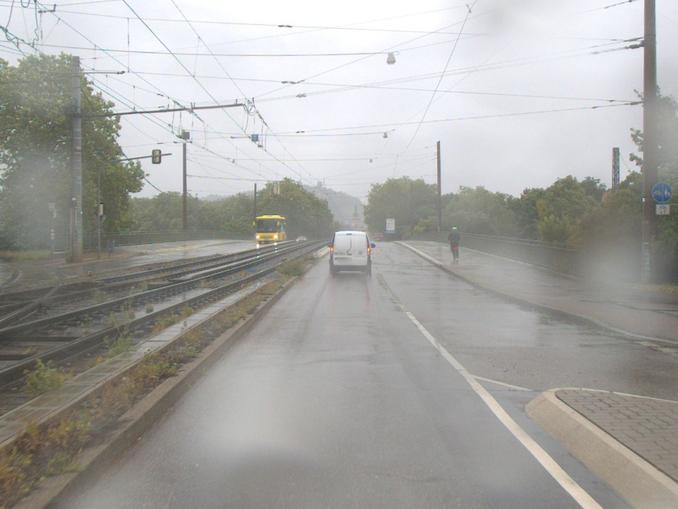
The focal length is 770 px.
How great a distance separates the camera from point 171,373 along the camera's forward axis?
26.2ft

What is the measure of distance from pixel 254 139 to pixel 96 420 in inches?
1230

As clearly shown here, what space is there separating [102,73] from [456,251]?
27112mm

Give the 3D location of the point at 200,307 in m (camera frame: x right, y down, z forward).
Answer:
(-2.78, 1.00, 15.59)

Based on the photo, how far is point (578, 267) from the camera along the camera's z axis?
99.8ft

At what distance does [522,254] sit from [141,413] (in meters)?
37.1

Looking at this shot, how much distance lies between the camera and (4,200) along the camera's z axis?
62.6m

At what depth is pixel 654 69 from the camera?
82.3ft

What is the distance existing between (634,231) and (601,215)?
1.26 metres

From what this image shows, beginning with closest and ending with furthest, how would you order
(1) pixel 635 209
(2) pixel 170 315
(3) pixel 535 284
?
(2) pixel 170 315 < (3) pixel 535 284 < (1) pixel 635 209

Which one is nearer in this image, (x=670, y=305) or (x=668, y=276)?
(x=670, y=305)

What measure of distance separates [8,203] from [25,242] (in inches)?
208

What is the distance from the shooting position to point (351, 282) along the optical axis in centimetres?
3104

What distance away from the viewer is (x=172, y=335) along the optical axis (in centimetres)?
1025

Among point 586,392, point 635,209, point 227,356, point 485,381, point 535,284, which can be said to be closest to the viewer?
point 586,392

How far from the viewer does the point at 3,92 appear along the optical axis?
55.5m

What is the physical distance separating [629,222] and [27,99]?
49.4 m

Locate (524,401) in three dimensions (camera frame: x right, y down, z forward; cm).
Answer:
(178, 134, 739)

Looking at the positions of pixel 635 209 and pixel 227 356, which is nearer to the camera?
pixel 227 356

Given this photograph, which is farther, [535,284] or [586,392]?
[535,284]

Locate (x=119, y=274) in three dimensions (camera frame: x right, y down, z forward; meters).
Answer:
(-8.30, 0.72, 29.35)

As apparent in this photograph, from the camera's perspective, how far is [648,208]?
25268mm

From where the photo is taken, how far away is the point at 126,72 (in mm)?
21244
